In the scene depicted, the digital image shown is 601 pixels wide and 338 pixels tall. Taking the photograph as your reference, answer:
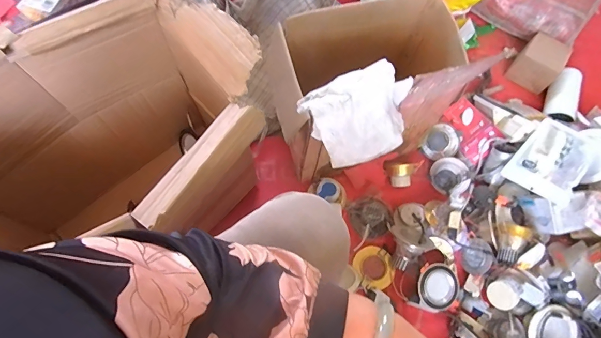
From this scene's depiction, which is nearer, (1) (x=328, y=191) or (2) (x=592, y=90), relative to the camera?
(1) (x=328, y=191)

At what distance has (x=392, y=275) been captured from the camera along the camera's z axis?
836mm

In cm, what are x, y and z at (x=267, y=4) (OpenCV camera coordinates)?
(-9.5, -47.1, 102.0)

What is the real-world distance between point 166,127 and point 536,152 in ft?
2.935

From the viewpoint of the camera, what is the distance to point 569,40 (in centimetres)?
105.5

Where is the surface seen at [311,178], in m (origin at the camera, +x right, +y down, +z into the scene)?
(0.028, 0.023, 0.905)

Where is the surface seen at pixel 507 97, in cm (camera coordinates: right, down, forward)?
(61.8, -21.2, 106.3)

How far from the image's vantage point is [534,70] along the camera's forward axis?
41.91 inches

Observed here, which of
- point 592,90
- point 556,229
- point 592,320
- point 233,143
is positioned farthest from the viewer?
point 592,90

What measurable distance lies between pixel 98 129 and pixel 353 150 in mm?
555

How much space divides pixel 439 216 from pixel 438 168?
0.136m

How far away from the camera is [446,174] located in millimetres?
873

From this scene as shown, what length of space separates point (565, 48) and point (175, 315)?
1.271 metres

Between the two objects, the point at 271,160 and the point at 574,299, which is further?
the point at 271,160

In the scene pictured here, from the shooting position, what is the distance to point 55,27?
521 millimetres

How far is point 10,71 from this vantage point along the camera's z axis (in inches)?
21.01

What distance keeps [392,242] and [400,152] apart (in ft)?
0.727

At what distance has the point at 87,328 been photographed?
6.94 inches

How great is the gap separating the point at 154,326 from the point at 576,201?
91.0cm

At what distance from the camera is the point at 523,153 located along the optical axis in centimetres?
86.6

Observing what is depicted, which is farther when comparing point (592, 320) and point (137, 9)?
point (592, 320)

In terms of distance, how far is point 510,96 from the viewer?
106.3 centimetres

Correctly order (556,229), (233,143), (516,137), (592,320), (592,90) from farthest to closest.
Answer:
(592,90)
(516,137)
(556,229)
(592,320)
(233,143)
